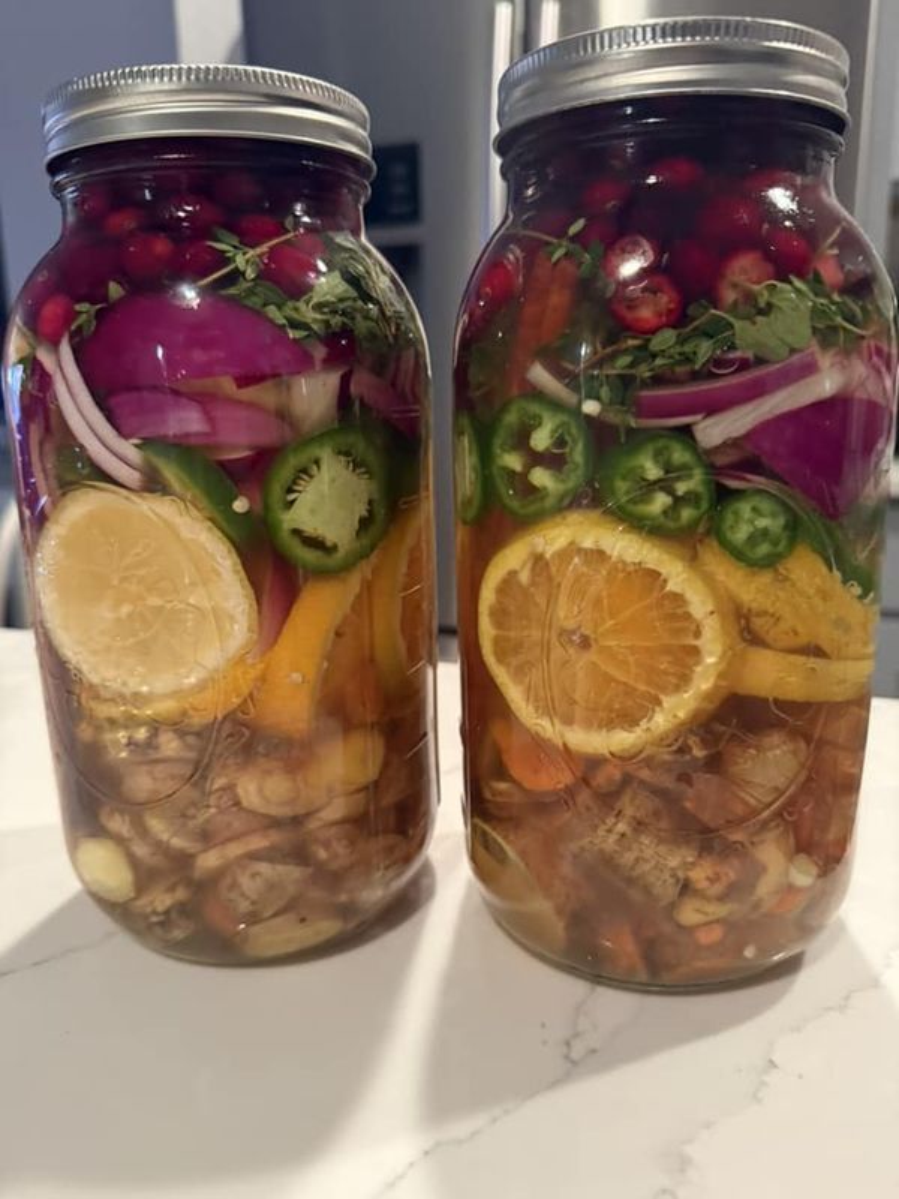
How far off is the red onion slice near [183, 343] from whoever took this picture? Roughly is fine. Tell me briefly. Its depth is about 420mm.
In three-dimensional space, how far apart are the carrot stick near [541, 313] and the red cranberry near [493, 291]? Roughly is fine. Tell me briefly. Roughly 22mm.
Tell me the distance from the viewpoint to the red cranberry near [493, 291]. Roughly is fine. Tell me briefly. The camera is 441mm from the red cranberry near [493, 291].
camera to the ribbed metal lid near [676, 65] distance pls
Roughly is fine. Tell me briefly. Estimated at 399mm.
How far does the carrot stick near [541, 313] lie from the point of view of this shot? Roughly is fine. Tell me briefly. It's 424mm away.
